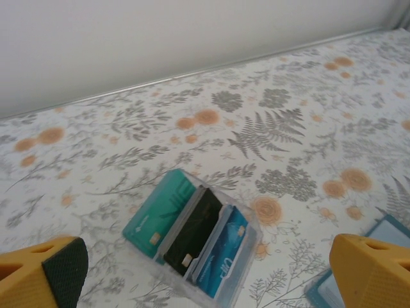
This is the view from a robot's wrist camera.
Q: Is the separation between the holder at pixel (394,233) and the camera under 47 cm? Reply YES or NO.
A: YES
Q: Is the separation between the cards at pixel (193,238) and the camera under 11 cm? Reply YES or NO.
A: NO
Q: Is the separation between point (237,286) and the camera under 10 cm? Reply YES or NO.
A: NO
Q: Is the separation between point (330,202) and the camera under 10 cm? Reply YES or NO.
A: NO
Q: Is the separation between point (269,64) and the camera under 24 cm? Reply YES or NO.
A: NO
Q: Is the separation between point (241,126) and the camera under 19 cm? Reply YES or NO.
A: NO
